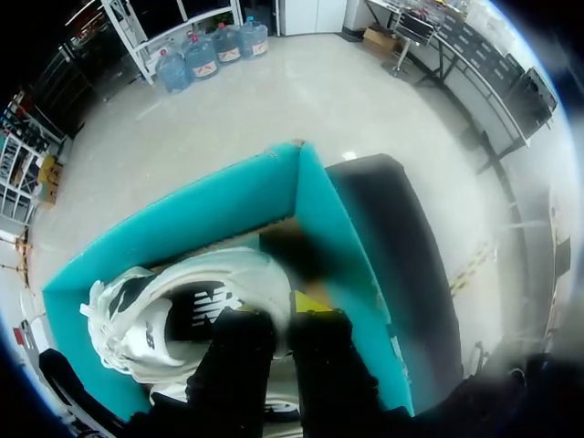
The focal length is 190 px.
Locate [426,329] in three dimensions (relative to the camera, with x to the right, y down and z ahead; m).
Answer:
(0.230, 0.178, 0.214)

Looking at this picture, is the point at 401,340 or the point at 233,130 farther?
the point at 233,130

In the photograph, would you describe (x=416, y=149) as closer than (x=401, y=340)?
No

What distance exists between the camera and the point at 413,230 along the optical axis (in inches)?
9.84

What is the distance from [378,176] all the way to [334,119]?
1170 millimetres

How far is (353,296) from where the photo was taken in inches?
5.34

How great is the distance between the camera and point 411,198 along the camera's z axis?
0.854 ft

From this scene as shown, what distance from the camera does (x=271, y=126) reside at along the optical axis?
120.0 cm

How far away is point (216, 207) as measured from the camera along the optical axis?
143mm

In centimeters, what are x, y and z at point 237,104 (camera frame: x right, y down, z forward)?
(-37.1, -89.6, 125.3)

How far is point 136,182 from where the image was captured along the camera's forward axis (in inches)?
45.30

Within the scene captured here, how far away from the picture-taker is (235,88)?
129.8 centimetres

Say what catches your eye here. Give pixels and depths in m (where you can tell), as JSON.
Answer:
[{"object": "shoebox", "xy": [211, 205], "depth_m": 0.137}, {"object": "white shoe", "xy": [174, 306]}]

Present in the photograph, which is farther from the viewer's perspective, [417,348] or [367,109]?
[367,109]

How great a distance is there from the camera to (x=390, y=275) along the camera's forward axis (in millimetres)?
237

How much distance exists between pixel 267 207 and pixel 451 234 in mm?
1482

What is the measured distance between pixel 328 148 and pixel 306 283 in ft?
3.63

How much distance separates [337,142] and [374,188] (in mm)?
1038
